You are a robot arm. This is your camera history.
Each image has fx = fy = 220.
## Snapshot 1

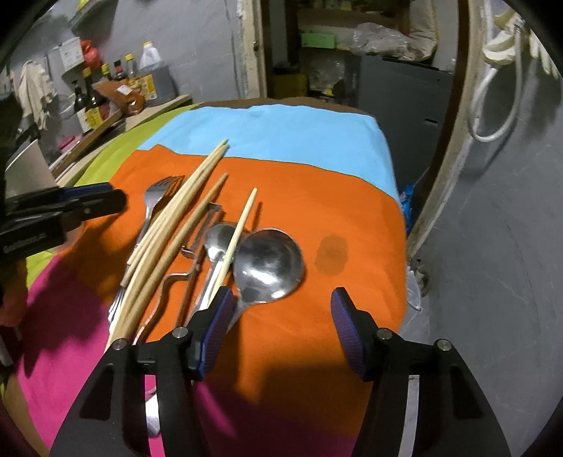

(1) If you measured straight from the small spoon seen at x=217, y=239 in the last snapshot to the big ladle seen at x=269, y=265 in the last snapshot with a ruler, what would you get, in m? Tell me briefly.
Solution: It's about 0.044 m.
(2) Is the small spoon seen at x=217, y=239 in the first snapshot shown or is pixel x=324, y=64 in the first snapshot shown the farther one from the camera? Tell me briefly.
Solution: Pixel x=324, y=64 in the first snapshot shown is further.
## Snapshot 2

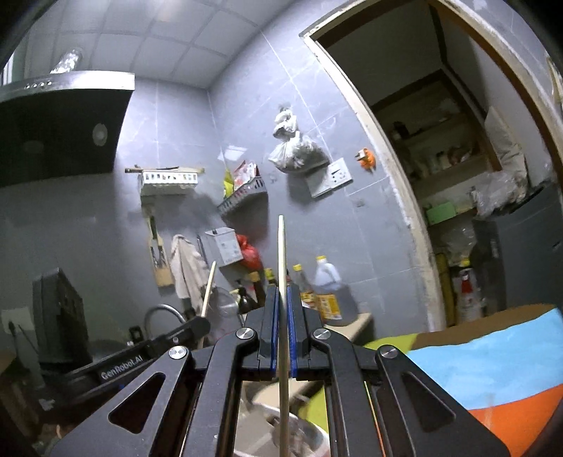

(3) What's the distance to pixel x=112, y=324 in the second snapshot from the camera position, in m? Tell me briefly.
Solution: 0.547 m from the camera.
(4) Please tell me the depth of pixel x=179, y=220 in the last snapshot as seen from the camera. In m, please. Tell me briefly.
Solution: Maybe 0.873 m.
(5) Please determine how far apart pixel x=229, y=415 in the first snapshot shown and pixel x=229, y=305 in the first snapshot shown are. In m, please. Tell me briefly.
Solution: roughly 0.061 m
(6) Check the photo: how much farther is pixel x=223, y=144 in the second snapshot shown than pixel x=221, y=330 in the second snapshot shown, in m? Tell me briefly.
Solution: Estimated 0.305 m.
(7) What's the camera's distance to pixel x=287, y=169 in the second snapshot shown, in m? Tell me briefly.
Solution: About 0.763 m from the camera.
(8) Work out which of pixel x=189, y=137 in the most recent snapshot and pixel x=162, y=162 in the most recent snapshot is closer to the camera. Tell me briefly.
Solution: Pixel x=162, y=162 in the most recent snapshot is closer to the camera.
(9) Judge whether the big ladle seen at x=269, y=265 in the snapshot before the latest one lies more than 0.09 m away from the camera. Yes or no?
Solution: Yes.
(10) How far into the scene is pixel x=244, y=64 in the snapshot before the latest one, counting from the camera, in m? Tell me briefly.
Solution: About 0.506 m.
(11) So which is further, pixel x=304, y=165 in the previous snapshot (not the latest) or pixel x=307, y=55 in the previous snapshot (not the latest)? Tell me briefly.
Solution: It would be pixel x=307, y=55 in the previous snapshot (not the latest).
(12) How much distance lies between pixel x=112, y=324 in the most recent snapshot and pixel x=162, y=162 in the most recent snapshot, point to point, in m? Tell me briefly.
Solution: The distance is about 0.752 m.
